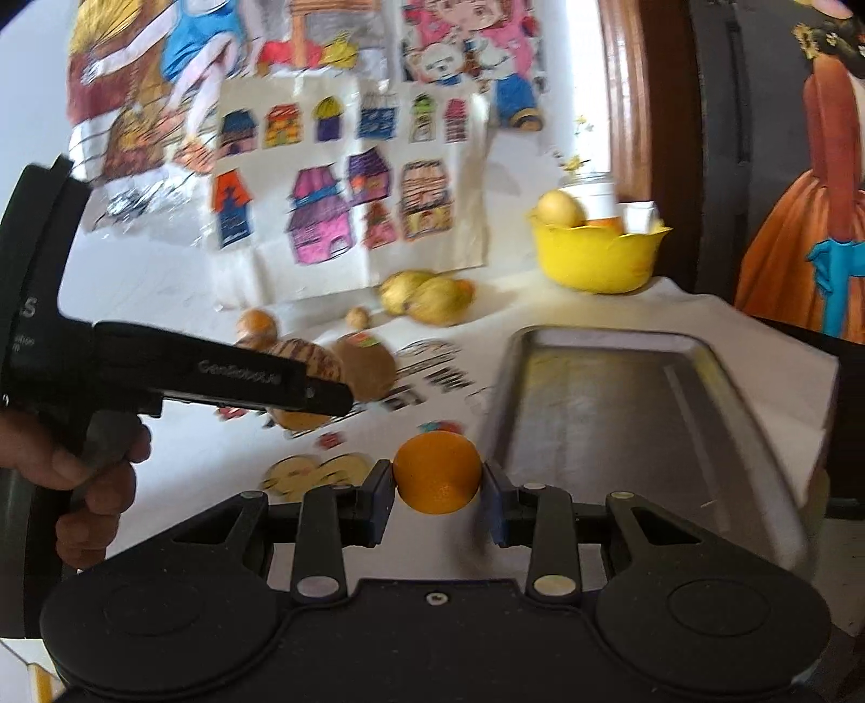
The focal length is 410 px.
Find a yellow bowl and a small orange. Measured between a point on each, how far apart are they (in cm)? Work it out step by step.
Yellow bowl: pixel (596, 259), depth ≈ 46.7 cm
Small orange: pixel (437, 467), depth ≈ 12.3 cm
Gap in the image plane ≈ 26.2 cm
Depth gap = 46.7 − 12.3 = 34.4 cm
Total distance = √(gap in the image plane² + depth gap²) = √(26.2² + 34.4²) = 43.2 cm
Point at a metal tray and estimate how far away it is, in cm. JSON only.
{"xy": [593, 413], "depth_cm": 28.8}
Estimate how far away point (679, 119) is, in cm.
51.4
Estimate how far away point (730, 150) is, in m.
0.538
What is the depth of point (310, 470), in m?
0.251
